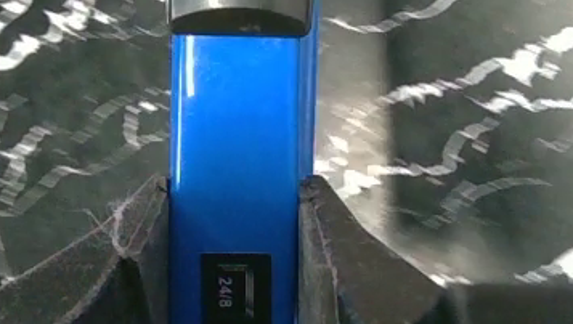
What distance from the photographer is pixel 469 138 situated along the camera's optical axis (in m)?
0.24

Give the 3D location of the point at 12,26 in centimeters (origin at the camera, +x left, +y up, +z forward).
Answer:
(12.6, 6.2, 31.2)

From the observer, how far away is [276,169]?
115 mm

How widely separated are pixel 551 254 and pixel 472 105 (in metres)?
0.06

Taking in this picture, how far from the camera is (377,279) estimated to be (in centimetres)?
8.9

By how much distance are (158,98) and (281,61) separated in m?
0.18

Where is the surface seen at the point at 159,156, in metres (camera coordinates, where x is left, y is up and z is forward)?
(0.052, 0.003, 0.286)

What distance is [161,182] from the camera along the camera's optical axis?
13.7 centimetres

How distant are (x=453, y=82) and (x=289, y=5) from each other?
0.15m

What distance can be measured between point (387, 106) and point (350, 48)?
2.5 cm

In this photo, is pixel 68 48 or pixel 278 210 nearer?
pixel 278 210

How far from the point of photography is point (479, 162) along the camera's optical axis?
0.24 m

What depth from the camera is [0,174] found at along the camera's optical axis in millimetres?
321

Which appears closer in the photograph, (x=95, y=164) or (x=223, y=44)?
(x=223, y=44)

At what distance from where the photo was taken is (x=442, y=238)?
0.24 metres

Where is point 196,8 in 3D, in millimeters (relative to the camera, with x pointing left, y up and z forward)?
(13, 23, 101)

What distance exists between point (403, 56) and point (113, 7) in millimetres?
127

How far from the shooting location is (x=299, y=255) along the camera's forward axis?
12.1cm

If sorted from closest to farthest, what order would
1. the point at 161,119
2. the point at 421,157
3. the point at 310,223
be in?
the point at 310,223 < the point at 421,157 < the point at 161,119

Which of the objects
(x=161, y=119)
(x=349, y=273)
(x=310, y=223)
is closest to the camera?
(x=349, y=273)

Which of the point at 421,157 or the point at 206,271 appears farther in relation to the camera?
the point at 421,157

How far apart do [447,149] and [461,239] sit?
0.102ft

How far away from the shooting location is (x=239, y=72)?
0.11 m
